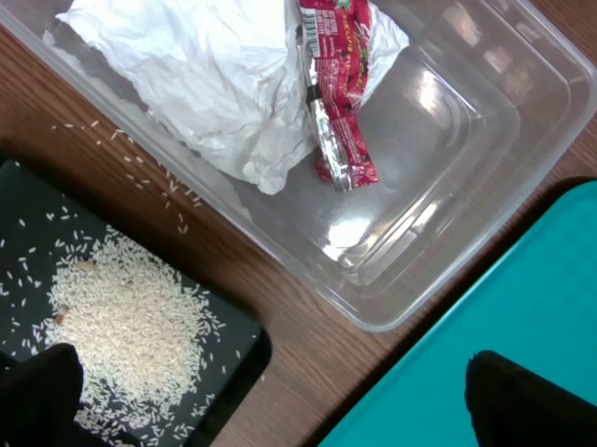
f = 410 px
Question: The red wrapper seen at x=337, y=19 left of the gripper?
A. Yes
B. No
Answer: B

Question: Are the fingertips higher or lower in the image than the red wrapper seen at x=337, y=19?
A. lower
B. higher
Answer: A

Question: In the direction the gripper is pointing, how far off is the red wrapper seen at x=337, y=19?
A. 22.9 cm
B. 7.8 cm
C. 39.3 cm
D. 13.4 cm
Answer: A

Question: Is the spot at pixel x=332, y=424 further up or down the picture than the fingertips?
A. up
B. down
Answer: B

